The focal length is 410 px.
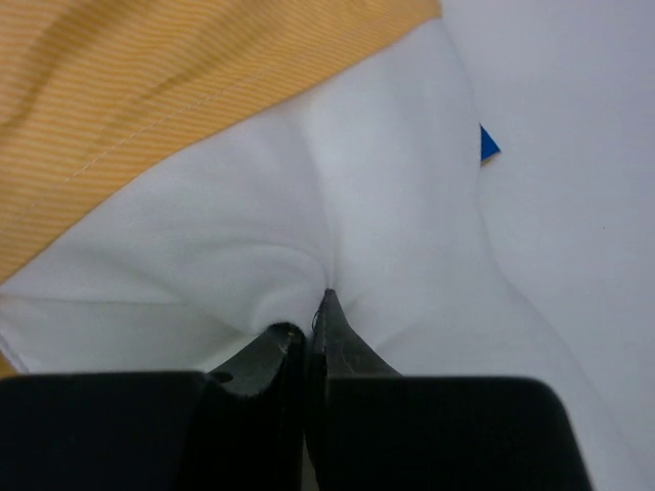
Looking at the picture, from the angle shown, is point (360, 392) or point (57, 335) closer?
point (360, 392)

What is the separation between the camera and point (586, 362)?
337 millimetres

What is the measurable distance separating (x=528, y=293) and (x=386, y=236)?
186mm

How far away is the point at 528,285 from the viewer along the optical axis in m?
0.34

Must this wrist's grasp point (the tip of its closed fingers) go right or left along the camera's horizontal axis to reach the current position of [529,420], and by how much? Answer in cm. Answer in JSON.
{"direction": "right", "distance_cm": 2.1}

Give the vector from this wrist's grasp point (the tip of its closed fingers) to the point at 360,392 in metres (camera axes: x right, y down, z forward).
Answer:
(0.008, -0.007, -0.117)

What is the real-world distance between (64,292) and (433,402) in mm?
185

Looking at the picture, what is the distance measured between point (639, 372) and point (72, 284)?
0.44 m

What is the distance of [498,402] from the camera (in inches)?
1.22

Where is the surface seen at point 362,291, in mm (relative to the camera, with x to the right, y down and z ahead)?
(19, 26, 220)

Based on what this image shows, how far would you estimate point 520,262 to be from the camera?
1.116ft

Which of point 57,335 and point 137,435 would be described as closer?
point 137,435

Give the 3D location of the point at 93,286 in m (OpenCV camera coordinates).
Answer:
(-0.101, 0.019, 0.172)

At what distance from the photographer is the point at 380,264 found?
0.729ft

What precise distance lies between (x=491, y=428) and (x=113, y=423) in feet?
0.10

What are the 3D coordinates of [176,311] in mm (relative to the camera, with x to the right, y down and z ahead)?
(-67, 30, 176)

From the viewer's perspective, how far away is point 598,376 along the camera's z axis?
336 mm

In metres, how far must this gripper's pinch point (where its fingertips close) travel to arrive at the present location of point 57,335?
0.12

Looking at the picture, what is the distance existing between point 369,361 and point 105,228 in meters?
0.14

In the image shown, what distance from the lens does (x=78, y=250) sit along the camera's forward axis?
17.1 cm

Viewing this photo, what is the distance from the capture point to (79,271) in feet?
0.56

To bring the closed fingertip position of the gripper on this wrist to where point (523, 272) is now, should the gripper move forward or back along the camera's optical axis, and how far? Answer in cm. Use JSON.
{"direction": "forward", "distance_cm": 19.0}

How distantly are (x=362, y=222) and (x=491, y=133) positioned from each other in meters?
0.20

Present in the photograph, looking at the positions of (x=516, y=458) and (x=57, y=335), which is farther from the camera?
(x=57, y=335)

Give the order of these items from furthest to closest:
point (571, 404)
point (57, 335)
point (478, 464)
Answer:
point (571, 404), point (57, 335), point (478, 464)

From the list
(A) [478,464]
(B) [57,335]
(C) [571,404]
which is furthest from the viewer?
(C) [571,404]

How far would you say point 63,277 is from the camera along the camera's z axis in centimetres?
17.1
